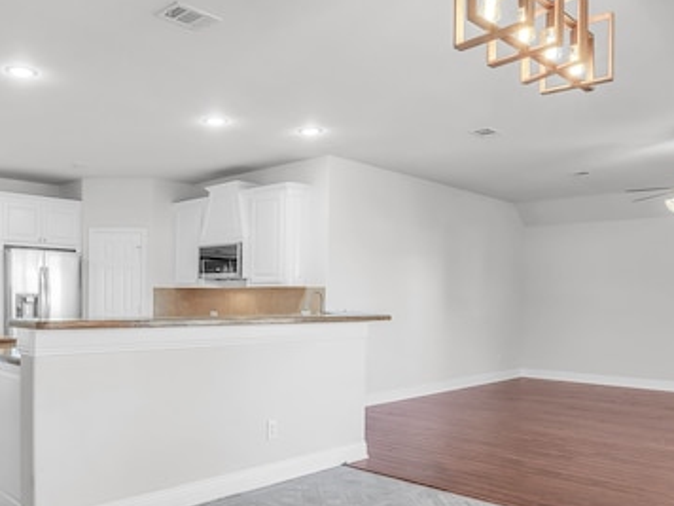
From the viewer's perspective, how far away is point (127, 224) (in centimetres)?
770

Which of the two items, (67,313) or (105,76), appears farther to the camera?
(67,313)

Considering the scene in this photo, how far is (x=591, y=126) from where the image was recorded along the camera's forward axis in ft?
19.3

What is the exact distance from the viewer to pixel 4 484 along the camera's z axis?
3205mm

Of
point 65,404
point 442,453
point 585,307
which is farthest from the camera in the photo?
point 585,307

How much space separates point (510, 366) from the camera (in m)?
10.3

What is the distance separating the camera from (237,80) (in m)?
4.24

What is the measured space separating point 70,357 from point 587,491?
3.51 metres

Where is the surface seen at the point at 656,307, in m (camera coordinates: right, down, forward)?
(4.55, 0.83, 9.58)

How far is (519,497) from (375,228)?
388 centimetres

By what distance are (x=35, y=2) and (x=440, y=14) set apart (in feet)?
7.01

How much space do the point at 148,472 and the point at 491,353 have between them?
734cm

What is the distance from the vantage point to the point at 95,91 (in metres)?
4.33

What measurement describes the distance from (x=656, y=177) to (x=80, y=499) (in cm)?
796

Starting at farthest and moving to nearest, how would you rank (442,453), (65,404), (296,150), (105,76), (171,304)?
1. (171,304)
2. (296,150)
3. (442,453)
4. (105,76)
5. (65,404)

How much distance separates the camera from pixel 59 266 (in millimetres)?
7317

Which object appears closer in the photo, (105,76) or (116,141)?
(105,76)

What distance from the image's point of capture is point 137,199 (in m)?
7.71

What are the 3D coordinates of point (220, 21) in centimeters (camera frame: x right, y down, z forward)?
(-65, -127, 331)

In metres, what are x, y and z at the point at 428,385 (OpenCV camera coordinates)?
(1.18, 1.79, 8.22)

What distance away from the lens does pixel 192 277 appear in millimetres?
7602

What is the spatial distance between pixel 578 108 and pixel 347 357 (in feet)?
9.08
